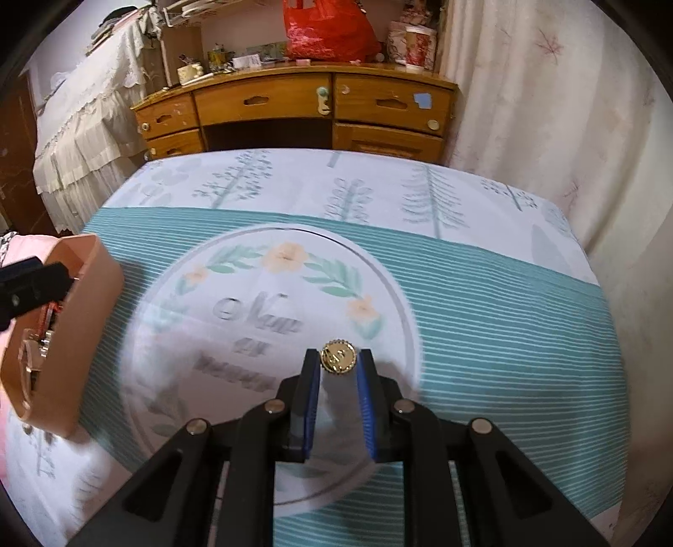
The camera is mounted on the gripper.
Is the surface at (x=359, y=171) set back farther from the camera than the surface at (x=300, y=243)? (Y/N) Y
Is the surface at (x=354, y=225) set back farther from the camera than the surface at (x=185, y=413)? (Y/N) Y
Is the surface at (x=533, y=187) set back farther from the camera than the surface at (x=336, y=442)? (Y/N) Y
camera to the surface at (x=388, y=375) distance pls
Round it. Approximately 14 cm.
